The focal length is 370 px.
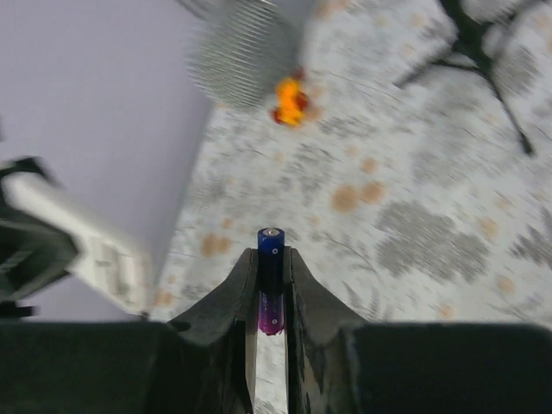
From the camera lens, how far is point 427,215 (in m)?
0.417

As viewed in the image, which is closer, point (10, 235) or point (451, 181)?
point (10, 235)

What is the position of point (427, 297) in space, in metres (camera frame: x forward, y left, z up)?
(0.391, -0.159, -0.096)

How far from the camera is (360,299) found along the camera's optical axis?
1.447 ft

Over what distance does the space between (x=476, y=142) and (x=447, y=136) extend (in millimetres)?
34

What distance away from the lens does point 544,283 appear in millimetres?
328

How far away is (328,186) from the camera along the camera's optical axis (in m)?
0.524

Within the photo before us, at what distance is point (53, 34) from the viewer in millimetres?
652

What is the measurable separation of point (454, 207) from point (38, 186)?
1.260ft

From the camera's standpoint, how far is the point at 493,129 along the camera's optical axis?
15.56 inches

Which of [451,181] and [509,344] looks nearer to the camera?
[509,344]

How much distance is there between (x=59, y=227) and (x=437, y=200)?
1.197ft

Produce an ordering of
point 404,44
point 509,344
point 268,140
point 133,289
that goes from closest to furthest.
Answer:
1. point 509,344
2. point 133,289
3. point 404,44
4. point 268,140

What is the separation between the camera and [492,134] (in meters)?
0.395

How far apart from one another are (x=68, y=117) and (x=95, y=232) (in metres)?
0.564

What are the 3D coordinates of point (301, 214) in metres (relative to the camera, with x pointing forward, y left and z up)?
(0.542, -0.037, -0.011)

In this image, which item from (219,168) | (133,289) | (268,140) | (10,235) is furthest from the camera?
(219,168)

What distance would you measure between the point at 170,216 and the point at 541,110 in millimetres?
706

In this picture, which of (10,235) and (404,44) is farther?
(404,44)

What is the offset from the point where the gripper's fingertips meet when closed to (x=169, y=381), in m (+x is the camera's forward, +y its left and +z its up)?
(-0.117, 0.007, 0.005)

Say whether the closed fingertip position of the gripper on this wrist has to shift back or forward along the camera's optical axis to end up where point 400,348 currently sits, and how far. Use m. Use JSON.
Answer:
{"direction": "back", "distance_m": 0.117}

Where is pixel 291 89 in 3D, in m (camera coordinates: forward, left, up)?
(0.601, -0.025, 0.189)

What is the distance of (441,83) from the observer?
1.483 feet

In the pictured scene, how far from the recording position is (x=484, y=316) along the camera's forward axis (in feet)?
1.153

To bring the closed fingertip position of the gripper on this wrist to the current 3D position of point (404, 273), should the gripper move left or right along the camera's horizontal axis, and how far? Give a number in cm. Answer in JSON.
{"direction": "right", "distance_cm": 14.5}

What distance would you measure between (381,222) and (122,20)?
64.3 centimetres

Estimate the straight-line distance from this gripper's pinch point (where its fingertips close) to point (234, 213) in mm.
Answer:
501
